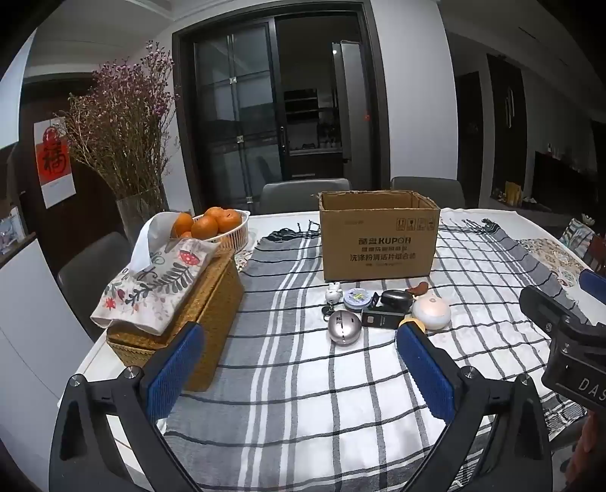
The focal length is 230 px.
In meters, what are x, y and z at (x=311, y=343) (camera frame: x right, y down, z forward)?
(0.018, 0.130, 0.335)

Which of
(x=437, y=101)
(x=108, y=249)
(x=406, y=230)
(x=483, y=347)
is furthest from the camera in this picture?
(x=437, y=101)

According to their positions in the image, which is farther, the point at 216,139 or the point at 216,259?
the point at 216,139

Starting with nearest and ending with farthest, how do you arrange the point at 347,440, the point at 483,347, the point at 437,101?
the point at 347,440
the point at 483,347
the point at 437,101

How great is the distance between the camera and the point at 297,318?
387mm

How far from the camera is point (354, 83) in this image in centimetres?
139.5

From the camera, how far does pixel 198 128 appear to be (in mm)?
1525

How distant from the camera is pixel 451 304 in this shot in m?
0.360

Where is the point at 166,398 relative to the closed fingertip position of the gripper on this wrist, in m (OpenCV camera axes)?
(-0.051, 0.019, -0.064)

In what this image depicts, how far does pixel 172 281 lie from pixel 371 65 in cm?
177.4

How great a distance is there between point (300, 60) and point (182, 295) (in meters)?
3.832

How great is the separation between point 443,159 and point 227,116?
1.667 metres

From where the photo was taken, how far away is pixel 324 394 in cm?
25.7

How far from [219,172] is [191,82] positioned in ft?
2.729

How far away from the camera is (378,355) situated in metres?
0.300

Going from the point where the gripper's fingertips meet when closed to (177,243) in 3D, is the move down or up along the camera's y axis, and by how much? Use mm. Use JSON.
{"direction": "up", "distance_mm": 57}

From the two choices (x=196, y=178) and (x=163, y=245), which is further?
(x=196, y=178)

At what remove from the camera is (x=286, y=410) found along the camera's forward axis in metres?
0.242

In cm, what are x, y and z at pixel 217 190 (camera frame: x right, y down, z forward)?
(-68.8, -55.7, 179.9)

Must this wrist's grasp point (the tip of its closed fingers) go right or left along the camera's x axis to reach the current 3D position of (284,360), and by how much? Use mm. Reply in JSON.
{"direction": "left", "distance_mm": 23}

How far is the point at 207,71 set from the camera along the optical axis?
126.8cm

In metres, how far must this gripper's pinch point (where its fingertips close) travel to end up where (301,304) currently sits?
0.292

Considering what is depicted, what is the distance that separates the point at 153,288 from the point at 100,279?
558 mm

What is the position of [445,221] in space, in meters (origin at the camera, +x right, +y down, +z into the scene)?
(0.502, -0.126, 0.689)

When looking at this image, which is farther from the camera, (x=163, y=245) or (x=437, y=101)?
(x=437, y=101)

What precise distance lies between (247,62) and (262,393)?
1.925m

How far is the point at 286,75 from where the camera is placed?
2.752 metres
